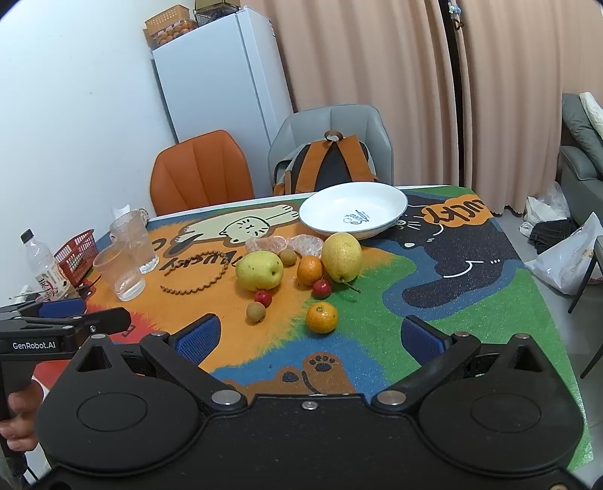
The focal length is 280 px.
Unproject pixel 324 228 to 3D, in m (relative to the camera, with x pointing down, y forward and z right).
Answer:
(-0.038, 0.526, 0.027)

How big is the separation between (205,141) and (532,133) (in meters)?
1.951

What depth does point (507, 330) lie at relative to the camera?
266mm

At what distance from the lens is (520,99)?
3.857ft

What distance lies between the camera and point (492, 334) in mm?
270

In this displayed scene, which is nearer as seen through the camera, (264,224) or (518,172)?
(264,224)

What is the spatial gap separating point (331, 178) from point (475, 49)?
4.117ft

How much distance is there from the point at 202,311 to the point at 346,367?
0.794ft

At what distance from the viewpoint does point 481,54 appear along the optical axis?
107.8 cm

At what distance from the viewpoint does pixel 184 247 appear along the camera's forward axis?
60.1 cm

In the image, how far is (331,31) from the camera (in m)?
1.230

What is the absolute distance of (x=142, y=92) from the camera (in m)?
1.008

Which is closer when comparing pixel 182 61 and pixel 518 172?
pixel 182 61

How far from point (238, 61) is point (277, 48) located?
474mm

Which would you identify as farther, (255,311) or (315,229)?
(315,229)

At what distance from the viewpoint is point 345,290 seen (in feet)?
1.289

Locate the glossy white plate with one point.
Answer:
[392, 218]

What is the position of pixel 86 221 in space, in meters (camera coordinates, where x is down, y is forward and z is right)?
(-0.099, 0.780, -0.810)
